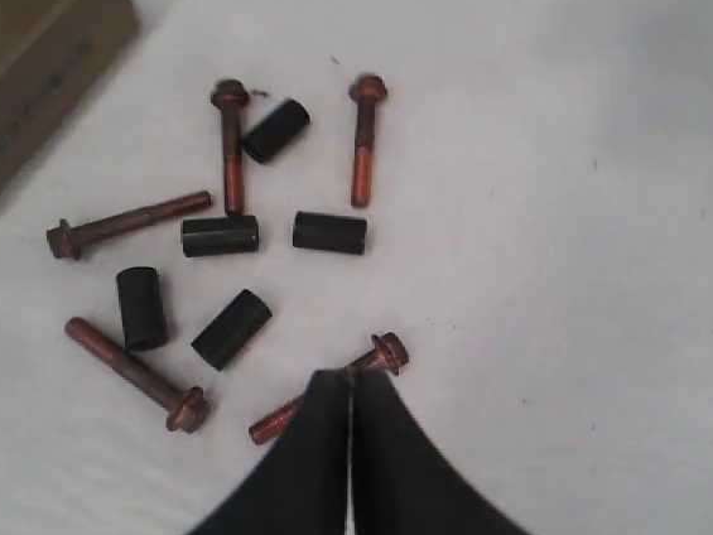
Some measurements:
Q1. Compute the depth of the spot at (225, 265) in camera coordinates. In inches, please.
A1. Its depth is about 11.3 in.

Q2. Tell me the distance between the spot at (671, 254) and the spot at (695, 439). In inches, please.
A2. Around 3.4 in.

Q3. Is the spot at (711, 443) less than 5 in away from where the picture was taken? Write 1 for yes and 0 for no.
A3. 0

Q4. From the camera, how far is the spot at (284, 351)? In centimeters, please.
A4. It's roughly 27.3 cm from the lens.

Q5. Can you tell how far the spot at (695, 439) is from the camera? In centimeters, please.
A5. Depth: 27.3 cm.

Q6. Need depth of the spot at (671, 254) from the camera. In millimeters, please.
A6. I'd say 306 mm.

